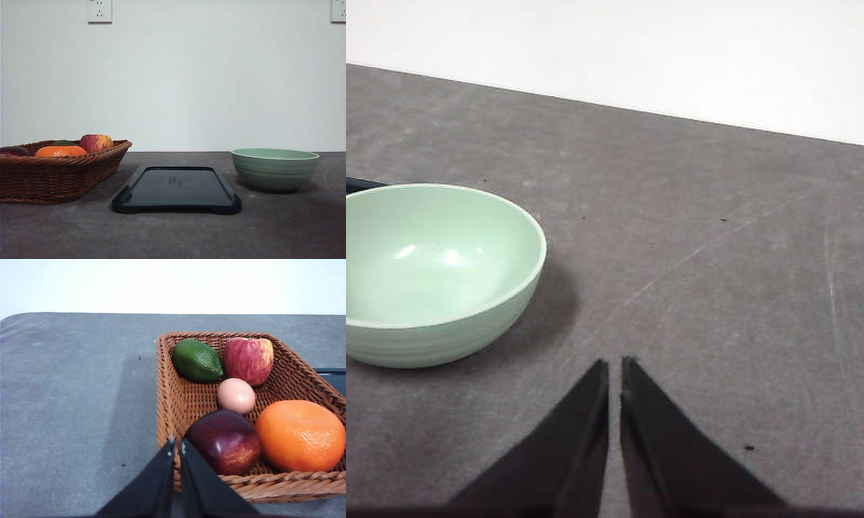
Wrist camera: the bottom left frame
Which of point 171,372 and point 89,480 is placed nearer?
point 89,480

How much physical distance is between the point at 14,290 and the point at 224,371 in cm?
60.3

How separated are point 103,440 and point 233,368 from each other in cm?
19.4

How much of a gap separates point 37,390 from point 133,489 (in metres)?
0.34

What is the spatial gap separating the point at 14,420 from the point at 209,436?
252mm

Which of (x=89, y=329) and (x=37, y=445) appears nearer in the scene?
(x=37, y=445)

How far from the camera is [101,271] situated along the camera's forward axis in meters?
0.62

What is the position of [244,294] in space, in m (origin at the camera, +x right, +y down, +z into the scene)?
(0.179, -0.261, 0.684)

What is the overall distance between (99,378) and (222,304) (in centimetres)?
44.8

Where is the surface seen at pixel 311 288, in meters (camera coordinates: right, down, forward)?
(0.368, -0.278, 0.690)

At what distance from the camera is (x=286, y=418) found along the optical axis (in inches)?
8.61

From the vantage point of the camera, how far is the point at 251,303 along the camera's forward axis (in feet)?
2.30

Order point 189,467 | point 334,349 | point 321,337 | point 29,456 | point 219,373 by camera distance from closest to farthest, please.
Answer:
point 189,467 < point 29,456 < point 219,373 < point 334,349 < point 321,337

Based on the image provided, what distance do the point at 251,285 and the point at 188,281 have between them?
17.4 cm

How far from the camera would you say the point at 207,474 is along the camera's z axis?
0.09 metres

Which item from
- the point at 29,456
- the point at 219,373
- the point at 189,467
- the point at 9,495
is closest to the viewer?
the point at 189,467

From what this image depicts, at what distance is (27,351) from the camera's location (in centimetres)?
46.7

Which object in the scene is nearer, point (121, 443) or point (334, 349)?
point (121, 443)

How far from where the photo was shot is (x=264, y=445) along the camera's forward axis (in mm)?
222

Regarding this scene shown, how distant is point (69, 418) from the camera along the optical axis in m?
0.31

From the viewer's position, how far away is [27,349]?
47.7 cm

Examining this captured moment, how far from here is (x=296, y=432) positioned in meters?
0.21

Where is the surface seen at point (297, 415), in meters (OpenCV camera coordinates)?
(0.104, 0.024, 0.219)
